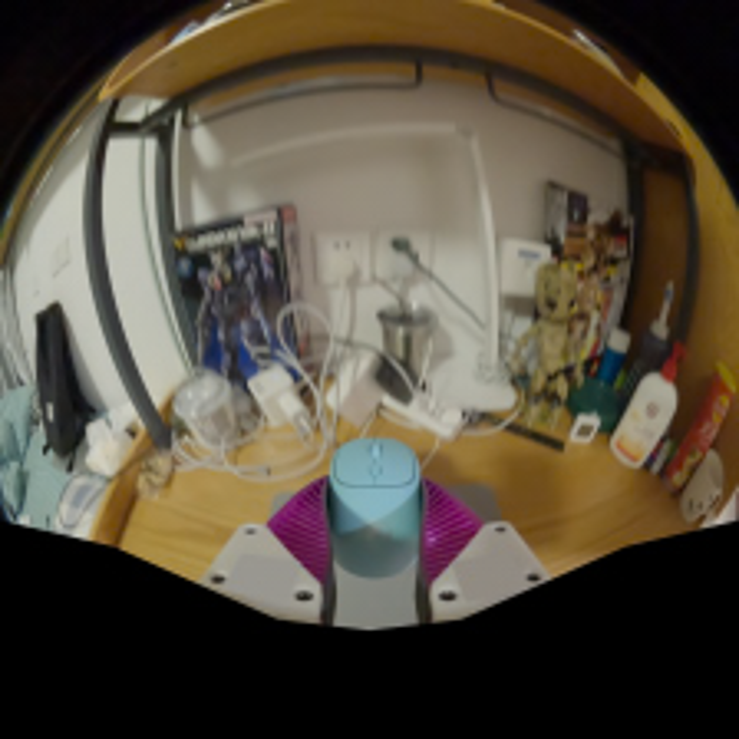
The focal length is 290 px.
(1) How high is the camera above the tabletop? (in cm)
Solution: 29.6 cm.
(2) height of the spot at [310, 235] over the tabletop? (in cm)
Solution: 25.3 cm.
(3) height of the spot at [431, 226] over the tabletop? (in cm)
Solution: 26.0 cm.
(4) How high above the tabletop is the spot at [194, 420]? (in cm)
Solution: 6.8 cm.
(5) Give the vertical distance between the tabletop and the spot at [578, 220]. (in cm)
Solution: 30.9 cm.
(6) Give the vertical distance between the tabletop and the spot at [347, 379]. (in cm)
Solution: 8.3 cm.
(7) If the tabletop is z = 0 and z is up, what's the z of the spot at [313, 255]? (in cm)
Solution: 21.9 cm.
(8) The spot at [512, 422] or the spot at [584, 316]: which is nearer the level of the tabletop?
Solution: The spot at [512, 422].
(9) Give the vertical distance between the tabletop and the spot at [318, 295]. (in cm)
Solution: 14.9 cm.
